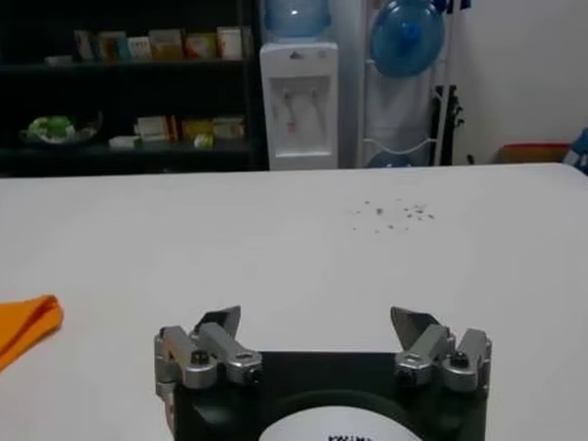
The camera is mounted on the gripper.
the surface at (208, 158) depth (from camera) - 2.01m
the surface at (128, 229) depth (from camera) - 0.55m
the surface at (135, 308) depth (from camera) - 0.41m
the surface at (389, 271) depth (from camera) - 0.44m
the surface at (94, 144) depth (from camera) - 1.96m
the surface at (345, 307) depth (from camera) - 0.39m
